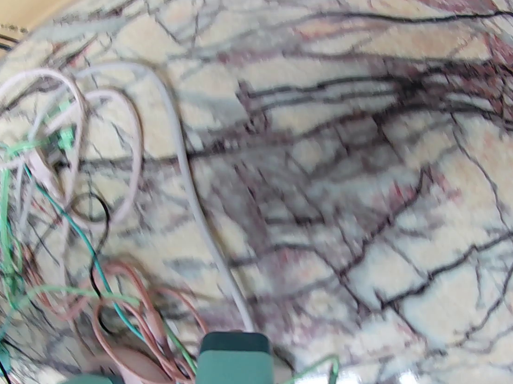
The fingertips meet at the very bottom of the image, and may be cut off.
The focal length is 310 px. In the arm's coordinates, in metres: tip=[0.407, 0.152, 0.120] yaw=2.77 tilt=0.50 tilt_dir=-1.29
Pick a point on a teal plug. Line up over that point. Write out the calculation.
Teal plug: pixel (233, 372)
Where the gripper would land: (241, 382)
Error right in the image ≈ -0.003 m
Error up in the image ≈ 0.002 m
Image right, in the arm's axes = (cos(yaw), sin(yaw)) = (cos(2.77), sin(2.77)) = (-0.932, 0.363)
Image up, in the arm's axes = (-sin(yaw), cos(yaw)) = (-0.363, -0.932)
Move = error right × image right + error up × image up = -0.003 × (-0.932, 0.363) + 0.002 × (-0.363, -0.932) = (0.002, -0.003) m
Goal = tip + move = (0.407, 0.152) + (0.002, -0.003) = (0.409, 0.149) m
Distance to move = √(0.002² + (-0.003)²) = 0.004 m
Lined up already (within 0.02 m)? 0.004 < 0.02, so yes
